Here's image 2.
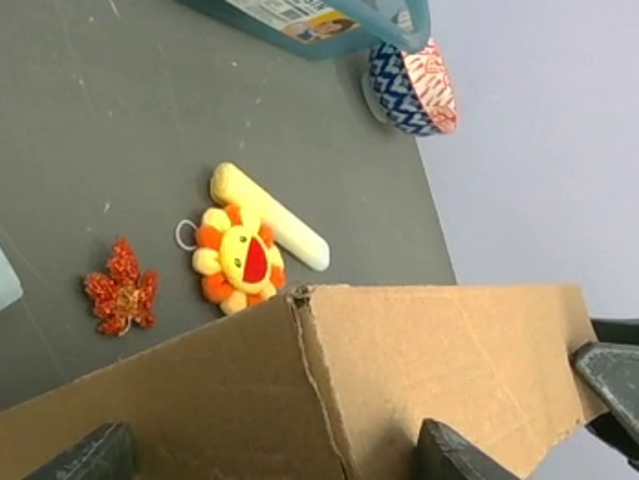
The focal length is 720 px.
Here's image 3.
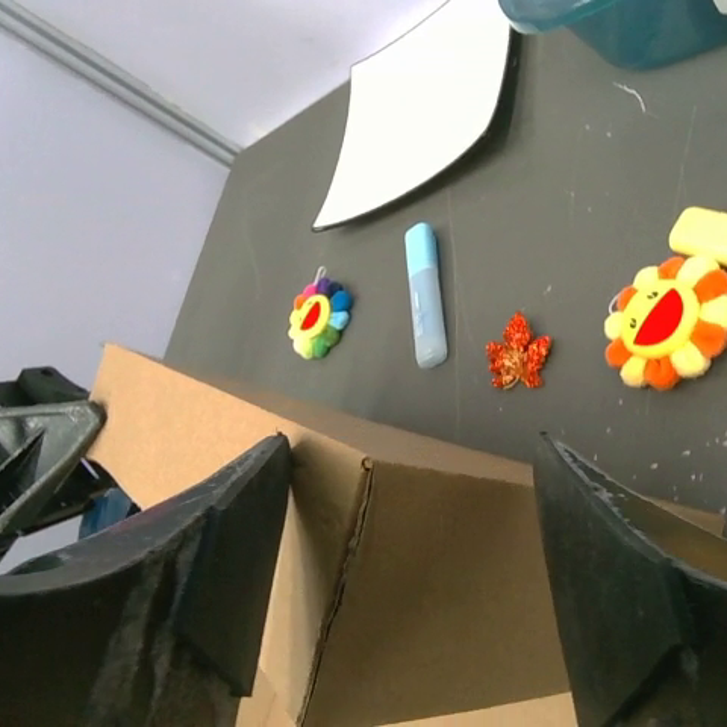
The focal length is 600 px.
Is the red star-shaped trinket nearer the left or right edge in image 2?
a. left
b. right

a

